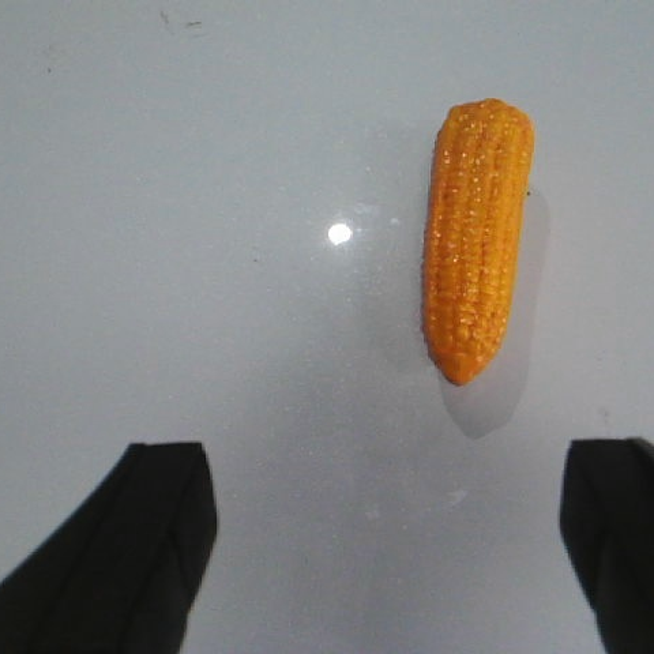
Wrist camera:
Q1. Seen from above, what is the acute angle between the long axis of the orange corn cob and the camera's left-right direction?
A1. approx. 77 degrees

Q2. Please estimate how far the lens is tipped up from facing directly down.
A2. approx. 26 degrees

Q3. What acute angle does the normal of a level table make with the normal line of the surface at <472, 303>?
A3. approx. 17 degrees

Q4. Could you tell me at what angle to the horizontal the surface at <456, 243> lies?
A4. approx. 9 degrees

